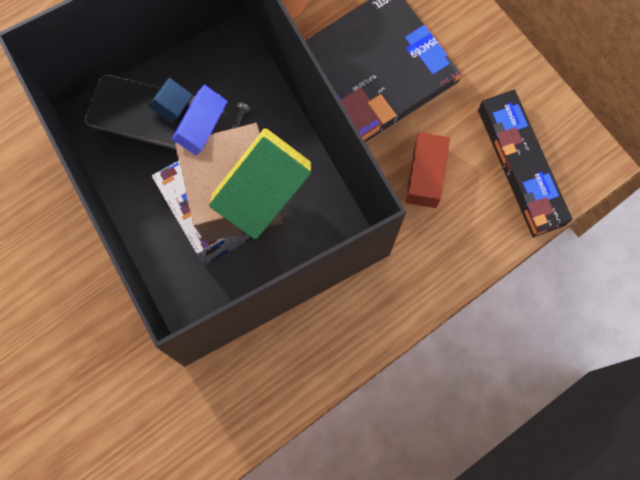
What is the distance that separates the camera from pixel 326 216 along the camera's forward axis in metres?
1.211

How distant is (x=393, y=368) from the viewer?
1.999 metres

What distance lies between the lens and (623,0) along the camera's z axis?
1365mm

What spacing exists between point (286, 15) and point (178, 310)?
39.8 cm

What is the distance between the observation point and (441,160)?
1.186 meters

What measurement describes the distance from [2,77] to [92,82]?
12.9cm

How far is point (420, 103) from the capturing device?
4.045 ft

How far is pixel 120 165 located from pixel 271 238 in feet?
0.737

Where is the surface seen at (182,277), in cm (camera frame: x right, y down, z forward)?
(-17.8, 4.8, 119.1)

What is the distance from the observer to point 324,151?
123.1cm

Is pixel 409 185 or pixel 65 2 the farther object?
pixel 409 185

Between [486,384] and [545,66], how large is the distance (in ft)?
2.996

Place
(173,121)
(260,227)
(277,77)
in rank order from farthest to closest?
(277,77), (173,121), (260,227)

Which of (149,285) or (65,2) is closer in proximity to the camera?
(65,2)

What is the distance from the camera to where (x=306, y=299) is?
117.8 centimetres

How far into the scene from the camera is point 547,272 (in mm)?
2049

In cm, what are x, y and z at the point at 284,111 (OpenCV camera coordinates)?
(-4.8, -17.3, 124.4)
